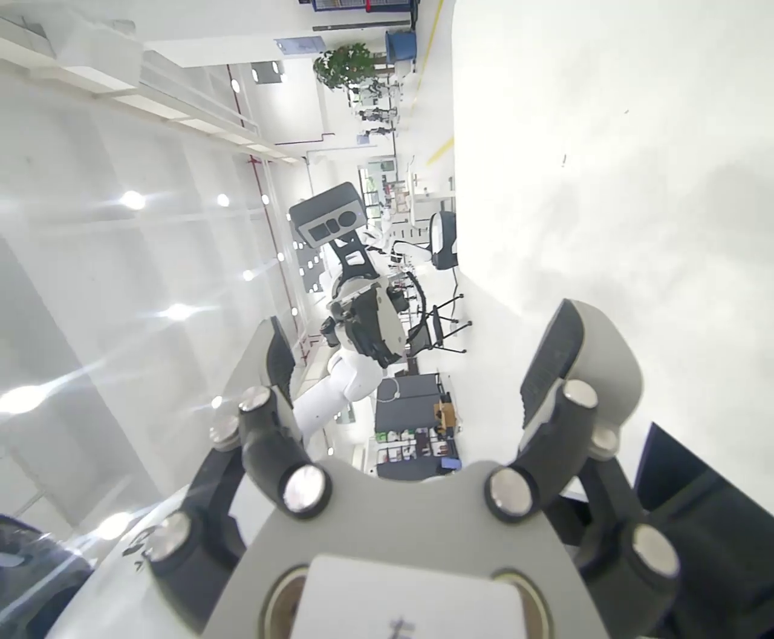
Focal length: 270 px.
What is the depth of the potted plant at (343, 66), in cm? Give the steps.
True span ≈ 102.2 cm
Edges: (316, 76), (375, 56)
Apparent span = sqrt((375 - 316)^2 + (76 - 56)^2) = 62 px
Depth = focal length * true span / apparent span = 270 * 102.2 / 62 = 445.1 cm
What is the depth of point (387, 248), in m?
3.181
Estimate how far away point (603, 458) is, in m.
0.071
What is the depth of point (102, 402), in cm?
381.4
